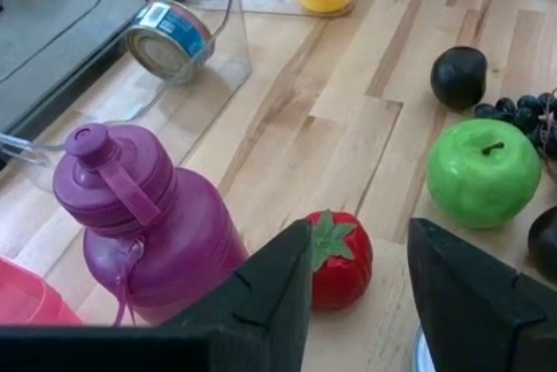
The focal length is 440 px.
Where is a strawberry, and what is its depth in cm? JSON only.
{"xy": [337, 261], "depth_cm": 27.3}
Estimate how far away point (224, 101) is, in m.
0.470
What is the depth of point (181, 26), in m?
0.440
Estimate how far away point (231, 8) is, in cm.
58.2
